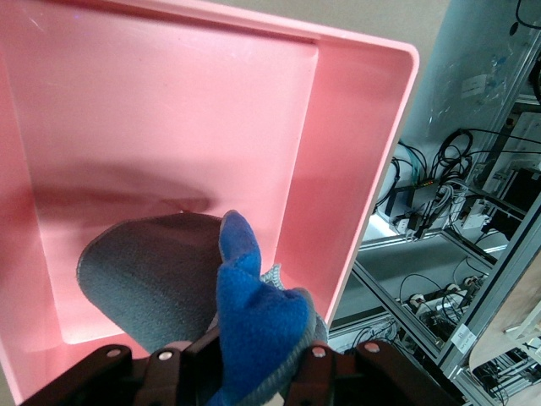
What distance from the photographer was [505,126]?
1541mm

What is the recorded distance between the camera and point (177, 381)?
0.303ft

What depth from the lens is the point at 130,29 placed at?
0.214 metres

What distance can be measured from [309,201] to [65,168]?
0.669 ft

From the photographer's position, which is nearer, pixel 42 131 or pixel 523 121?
pixel 42 131

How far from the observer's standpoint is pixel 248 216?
336mm

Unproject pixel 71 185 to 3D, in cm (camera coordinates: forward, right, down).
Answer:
(24.8, -15.3, -1.4)

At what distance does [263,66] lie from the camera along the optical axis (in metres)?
0.264

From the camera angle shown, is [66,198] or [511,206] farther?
[511,206]

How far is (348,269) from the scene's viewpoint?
288mm

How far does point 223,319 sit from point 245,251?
0.132 feet

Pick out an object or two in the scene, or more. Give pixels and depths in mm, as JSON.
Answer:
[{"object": "cloth", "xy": [169, 275], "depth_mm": 197}]

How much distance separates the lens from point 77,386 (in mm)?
90

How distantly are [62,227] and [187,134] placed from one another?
0.124 metres

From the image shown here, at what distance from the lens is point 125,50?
0.219 meters

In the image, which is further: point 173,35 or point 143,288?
point 173,35

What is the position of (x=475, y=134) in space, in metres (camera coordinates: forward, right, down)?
(1.475, 0.924, -0.320)

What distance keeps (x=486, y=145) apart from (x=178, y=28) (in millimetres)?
1729
